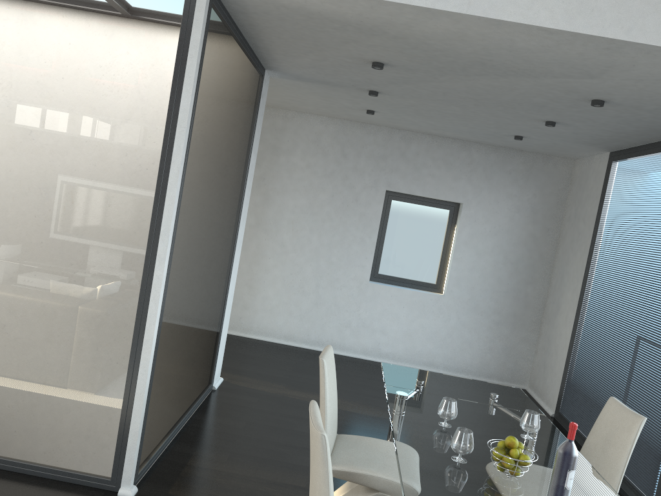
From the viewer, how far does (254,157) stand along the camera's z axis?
487 cm

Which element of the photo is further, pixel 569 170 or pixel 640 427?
pixel 569 170

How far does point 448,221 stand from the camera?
22.3 ft

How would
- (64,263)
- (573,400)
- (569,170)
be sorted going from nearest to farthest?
(64,263) < (573,400) < (569,170)

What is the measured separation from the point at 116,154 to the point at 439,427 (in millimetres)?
2136

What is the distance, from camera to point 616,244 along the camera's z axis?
5122 millimetres

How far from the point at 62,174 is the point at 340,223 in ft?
13.1

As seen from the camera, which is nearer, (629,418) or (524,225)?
(629,418)

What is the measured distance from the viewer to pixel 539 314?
664cm

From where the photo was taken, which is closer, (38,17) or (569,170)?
(38,17)

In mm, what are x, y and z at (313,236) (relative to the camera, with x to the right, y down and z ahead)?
(-200, -140, 6691)

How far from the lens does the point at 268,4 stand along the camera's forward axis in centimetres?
304

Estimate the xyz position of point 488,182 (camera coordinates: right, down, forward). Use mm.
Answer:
(1817, -751, 6564)

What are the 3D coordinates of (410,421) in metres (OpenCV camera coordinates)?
(0.39, 0.85, 2.81)

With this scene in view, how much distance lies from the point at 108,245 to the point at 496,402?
2368mm

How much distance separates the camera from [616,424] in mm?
2931

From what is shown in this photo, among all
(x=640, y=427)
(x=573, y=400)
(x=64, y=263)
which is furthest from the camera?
(x=573, y=400)

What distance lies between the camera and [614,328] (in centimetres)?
486

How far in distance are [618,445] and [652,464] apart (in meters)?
1.49

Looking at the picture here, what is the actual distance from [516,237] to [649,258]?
212 cm

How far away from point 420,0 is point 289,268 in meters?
4.38

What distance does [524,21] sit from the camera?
8.76ft

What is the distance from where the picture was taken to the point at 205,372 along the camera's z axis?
448 cm
